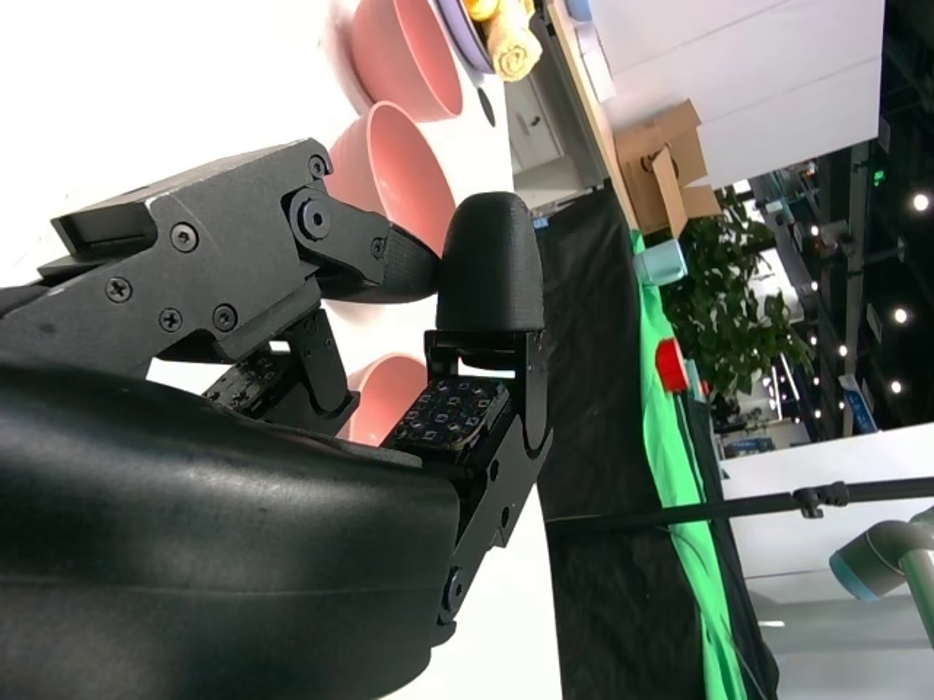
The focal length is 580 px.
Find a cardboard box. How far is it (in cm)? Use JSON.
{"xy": [660, 153], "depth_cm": 209.9}
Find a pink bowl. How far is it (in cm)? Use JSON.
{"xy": [403, 61], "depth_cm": 42.9}
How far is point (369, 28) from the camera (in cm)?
43.5
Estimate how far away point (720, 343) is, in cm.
335.1
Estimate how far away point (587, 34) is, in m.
1.898
